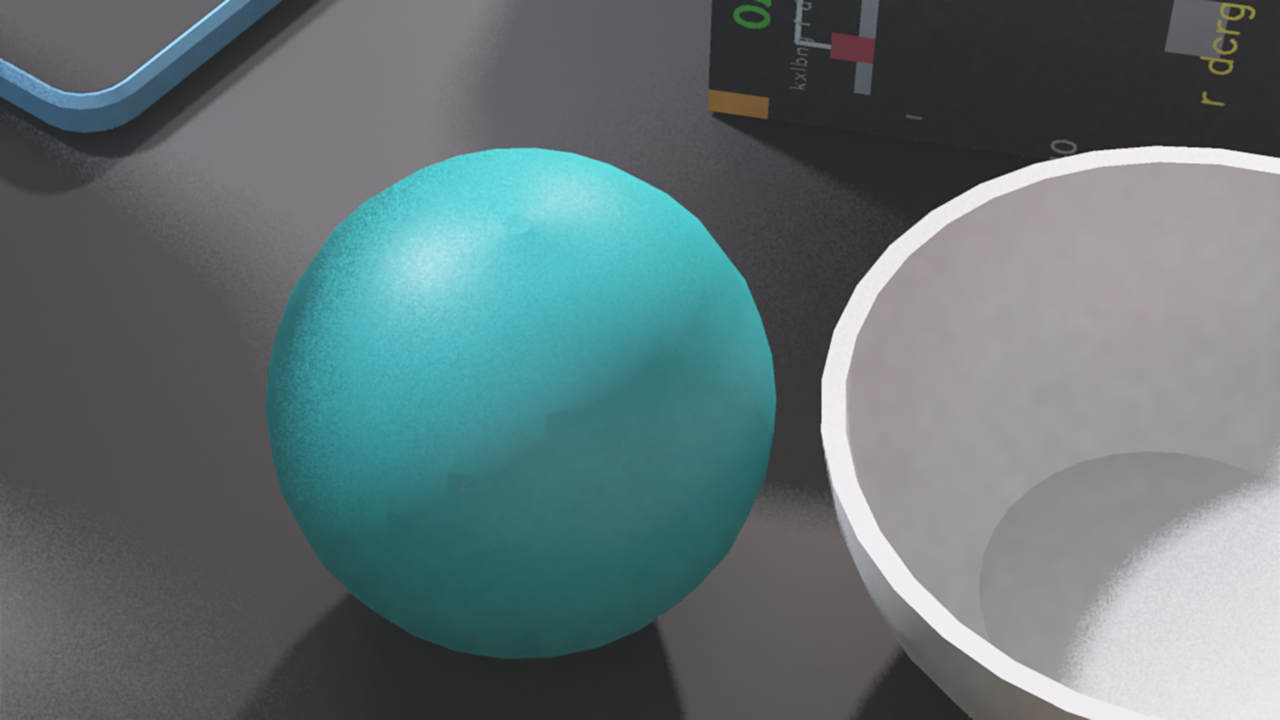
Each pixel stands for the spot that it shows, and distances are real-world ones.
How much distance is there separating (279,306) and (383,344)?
88 mm

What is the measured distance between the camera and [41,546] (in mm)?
414

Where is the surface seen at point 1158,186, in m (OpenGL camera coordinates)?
(0.072, 0.024, -0.411)

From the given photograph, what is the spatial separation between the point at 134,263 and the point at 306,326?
89 mm

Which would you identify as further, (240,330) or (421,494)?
(240,330)

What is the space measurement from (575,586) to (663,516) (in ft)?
0.046

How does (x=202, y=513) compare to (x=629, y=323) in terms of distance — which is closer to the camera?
(x=629, y=323)

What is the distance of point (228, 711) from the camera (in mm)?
395

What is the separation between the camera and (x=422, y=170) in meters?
0.381

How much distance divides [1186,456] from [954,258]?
0.048 metres

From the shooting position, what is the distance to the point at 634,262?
0.364 m

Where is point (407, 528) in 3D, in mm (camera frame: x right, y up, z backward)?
(-28, -21, -361)

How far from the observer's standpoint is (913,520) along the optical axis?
1.313 ft

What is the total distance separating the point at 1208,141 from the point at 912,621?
0.131m

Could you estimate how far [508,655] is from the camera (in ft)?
1.249

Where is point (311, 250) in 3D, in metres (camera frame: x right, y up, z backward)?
(-0.050, 0.017, -0.453)

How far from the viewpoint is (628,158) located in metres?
0.467

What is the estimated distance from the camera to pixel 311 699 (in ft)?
1.302

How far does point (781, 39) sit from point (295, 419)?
125 millimetres

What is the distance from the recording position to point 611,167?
0.382 metres

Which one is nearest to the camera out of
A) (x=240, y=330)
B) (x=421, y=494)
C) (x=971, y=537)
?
(x=421, y=494)

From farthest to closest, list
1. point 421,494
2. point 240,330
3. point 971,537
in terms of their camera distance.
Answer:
point 240,330
point 971,537
point 421,494

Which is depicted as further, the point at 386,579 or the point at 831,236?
the point at 831,236
